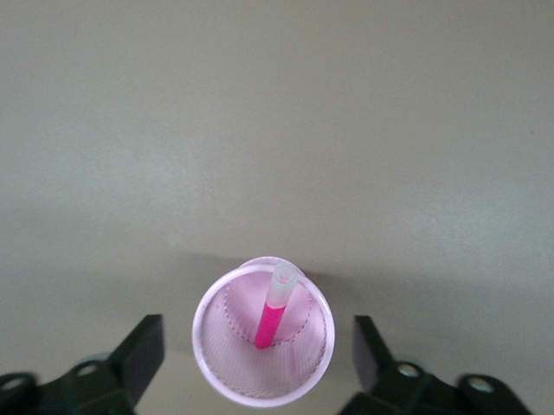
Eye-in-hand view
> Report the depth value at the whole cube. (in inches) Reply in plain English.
No whole cube in view, so I can't say.
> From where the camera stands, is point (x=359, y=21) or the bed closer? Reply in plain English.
I can't see the bed here.
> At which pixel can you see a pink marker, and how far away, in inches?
(x=270, y=323), 9.5 inches
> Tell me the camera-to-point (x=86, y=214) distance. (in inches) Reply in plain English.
The distance between the lens and point (x=86, y=214) is 12.1 inches.
